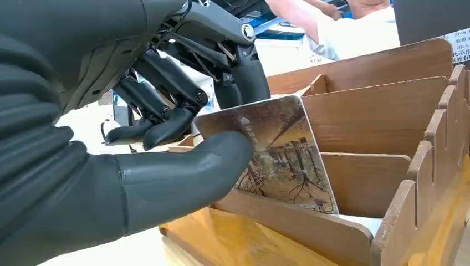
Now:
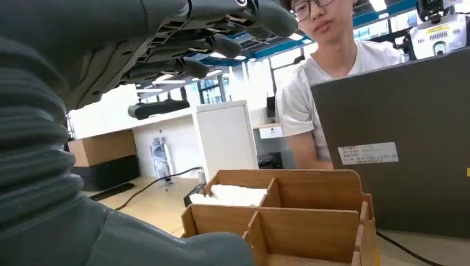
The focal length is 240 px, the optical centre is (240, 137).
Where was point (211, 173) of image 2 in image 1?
hidden
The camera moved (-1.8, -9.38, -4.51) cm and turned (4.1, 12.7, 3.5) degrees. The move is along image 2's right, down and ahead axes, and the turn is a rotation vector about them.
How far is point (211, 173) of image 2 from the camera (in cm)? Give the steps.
Match in image 1: hidden, so can't triangulate
Depth ~ 59.3 cm
